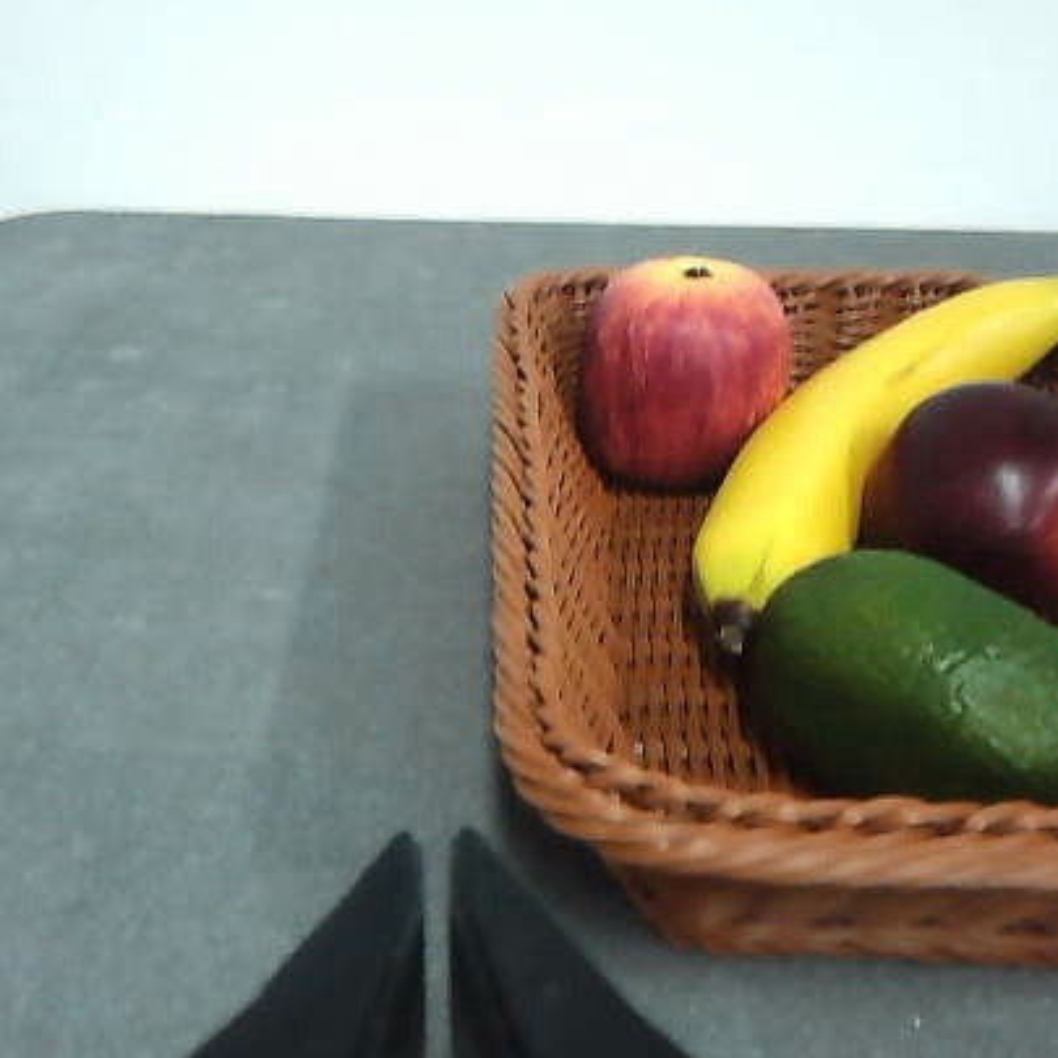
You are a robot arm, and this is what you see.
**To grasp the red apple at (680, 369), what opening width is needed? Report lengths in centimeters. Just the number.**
6.8

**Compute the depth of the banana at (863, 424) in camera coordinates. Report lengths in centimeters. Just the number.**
36.0

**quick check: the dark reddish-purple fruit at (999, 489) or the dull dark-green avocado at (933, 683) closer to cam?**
dull dark-green avocado

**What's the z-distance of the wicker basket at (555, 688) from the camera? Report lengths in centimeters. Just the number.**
23.6

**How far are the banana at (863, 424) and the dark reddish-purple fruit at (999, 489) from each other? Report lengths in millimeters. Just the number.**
54

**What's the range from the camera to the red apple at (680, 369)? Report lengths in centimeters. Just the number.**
37.5

